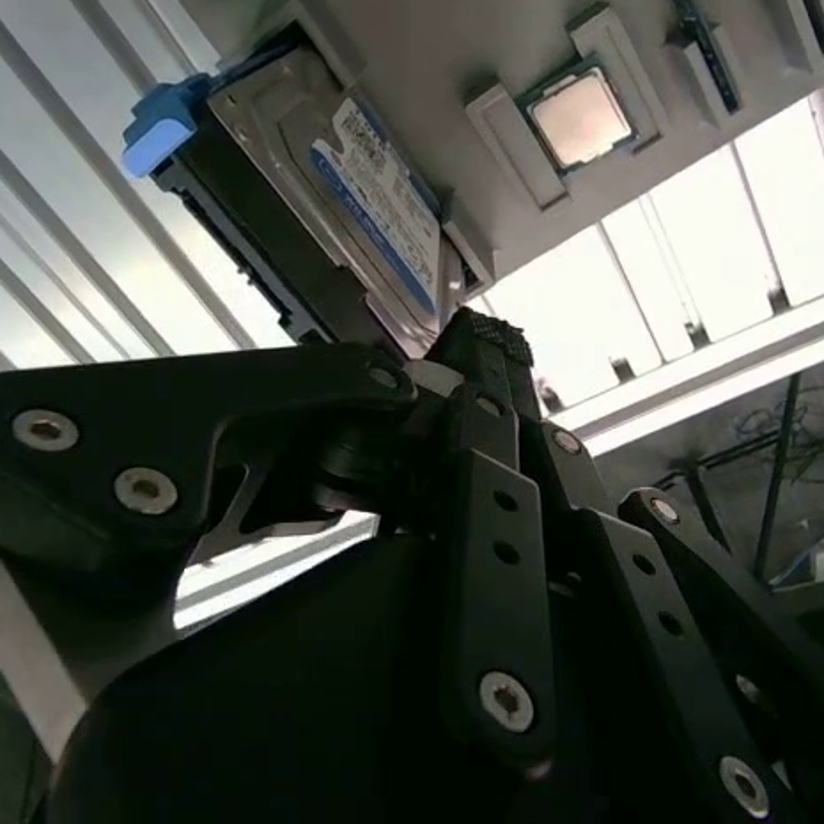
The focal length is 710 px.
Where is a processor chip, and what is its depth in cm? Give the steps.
Position in the image: (578, 119)
Edges: (560, 82), (598, 154)
Size in the image = √((598 - 560)² + (154 - 82)²) = 81 px
Physical size ≈ 3.2 cm
Depth = focal length × physical size / size in the image = 710 × 3.2 / 81 = 28.0 cm
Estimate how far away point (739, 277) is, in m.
0.332
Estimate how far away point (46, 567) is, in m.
0.069
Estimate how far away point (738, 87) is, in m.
0.256
